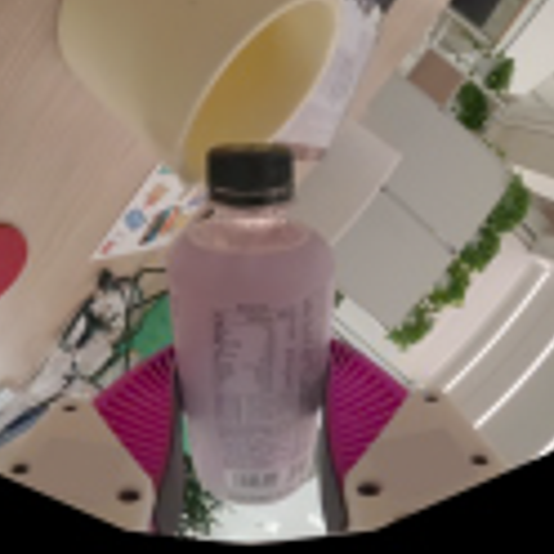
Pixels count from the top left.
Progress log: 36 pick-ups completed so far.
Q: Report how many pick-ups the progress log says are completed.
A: The log says 36 pick-ups are completed.
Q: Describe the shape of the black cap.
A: It is a short cylinder.
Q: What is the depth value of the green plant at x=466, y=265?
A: 2.87 m
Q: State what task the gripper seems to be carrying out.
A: holding or moving a bottle
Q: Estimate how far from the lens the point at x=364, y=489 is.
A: 0.08 m
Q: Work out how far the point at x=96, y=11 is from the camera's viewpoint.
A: 0.10 m
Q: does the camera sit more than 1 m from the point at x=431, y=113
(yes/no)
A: yes
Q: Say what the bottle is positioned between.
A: the two magenta gripper fingers
